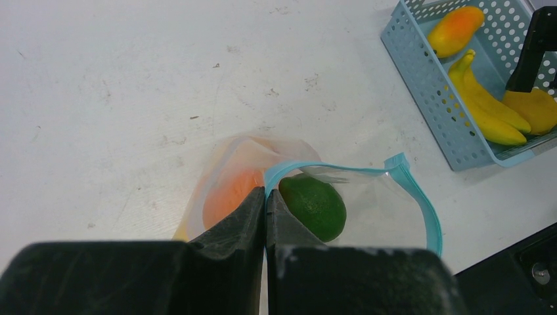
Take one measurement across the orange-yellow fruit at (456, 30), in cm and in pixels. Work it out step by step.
Physical size ≈ 6.0 cm
Endpoints: (443, 17), (468, 42)
Size in the image = √((468 − 443)² + (42 − 17)²) = 35 px
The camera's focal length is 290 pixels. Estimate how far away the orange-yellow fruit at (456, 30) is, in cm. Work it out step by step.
Depth = focal length × physical size ÷ size in the image = 290 × 6.0 ÷ 35 = 49.7 cm
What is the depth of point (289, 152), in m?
0.420
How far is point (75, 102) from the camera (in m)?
0.393
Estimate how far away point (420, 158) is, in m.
0.451
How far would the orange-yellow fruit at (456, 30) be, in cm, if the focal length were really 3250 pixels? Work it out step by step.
Depth = focal length × physical size ÷ size in the image = 3250 × 6.0 ÷ 35 = 557.1 cm
